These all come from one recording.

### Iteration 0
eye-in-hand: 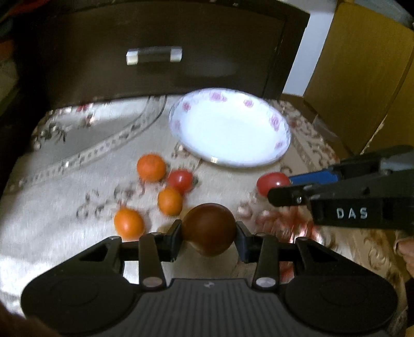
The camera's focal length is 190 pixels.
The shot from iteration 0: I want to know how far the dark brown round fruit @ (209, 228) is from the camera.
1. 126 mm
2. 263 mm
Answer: 1

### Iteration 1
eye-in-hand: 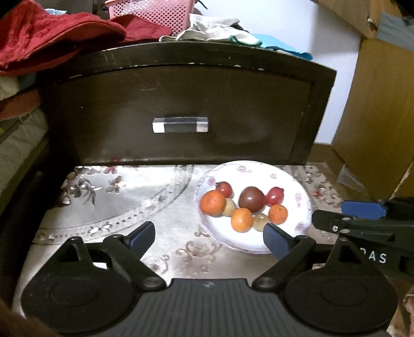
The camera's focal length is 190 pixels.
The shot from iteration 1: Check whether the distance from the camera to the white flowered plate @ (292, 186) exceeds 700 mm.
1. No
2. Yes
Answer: 1
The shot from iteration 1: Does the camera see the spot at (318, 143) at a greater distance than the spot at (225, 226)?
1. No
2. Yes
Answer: 2
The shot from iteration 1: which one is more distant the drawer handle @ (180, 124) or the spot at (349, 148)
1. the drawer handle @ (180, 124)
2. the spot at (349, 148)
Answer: 2
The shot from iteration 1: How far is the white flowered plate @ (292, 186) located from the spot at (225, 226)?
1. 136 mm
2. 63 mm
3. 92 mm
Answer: 1
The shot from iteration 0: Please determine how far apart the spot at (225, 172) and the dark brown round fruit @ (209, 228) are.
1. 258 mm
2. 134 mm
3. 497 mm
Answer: 2
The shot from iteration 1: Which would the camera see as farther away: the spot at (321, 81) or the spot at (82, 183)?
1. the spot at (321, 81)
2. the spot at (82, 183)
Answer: 2
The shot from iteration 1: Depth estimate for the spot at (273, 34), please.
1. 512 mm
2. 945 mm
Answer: 1
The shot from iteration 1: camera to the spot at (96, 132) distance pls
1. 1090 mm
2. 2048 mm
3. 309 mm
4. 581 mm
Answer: 3
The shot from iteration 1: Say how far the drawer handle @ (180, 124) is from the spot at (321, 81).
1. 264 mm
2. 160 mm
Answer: 1
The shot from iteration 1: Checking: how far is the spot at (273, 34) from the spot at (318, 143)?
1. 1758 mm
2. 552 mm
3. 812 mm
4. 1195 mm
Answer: 2
